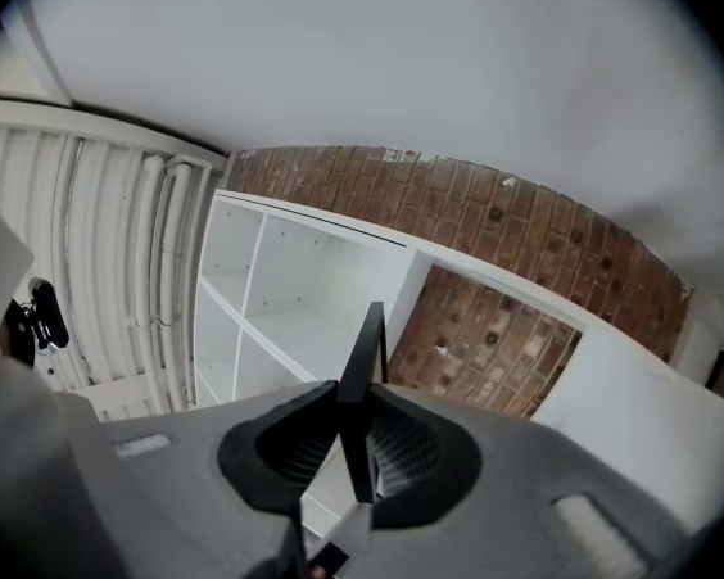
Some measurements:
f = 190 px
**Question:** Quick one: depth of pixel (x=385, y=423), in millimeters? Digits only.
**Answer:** 86

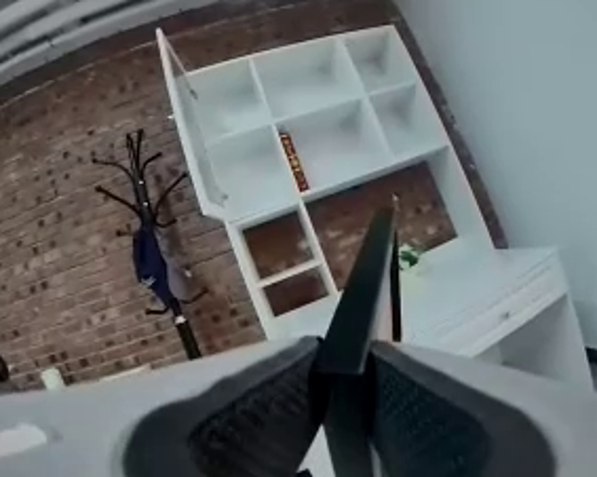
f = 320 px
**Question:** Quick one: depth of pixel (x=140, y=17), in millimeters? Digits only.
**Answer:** 1503

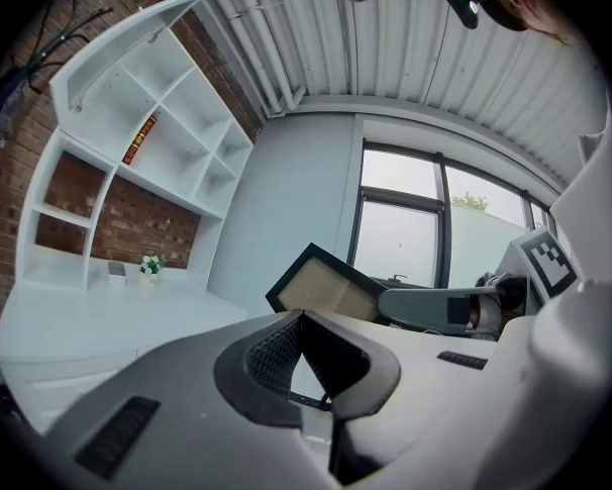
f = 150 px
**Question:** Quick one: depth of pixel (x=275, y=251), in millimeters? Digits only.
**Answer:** 1211

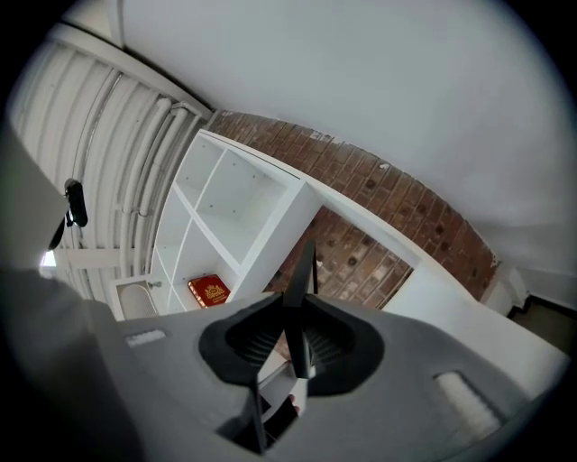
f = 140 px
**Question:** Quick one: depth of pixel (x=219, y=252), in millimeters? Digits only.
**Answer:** 392

